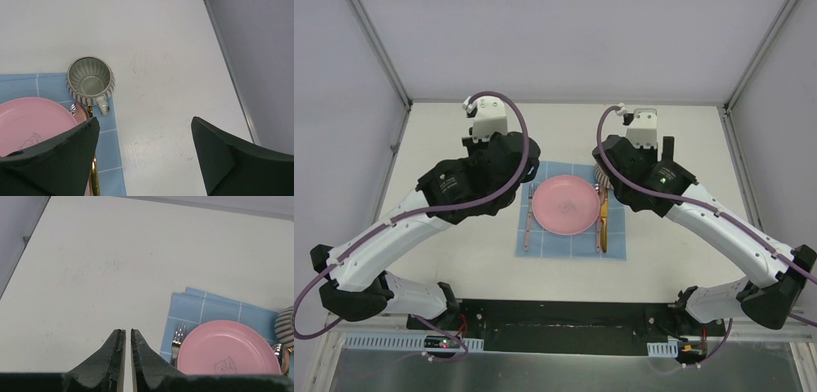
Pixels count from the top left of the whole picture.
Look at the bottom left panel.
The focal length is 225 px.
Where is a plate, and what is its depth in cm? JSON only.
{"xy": [226, 346], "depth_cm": 47.8}
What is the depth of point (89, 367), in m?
0.083
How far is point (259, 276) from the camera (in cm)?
54.1
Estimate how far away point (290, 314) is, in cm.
43.5
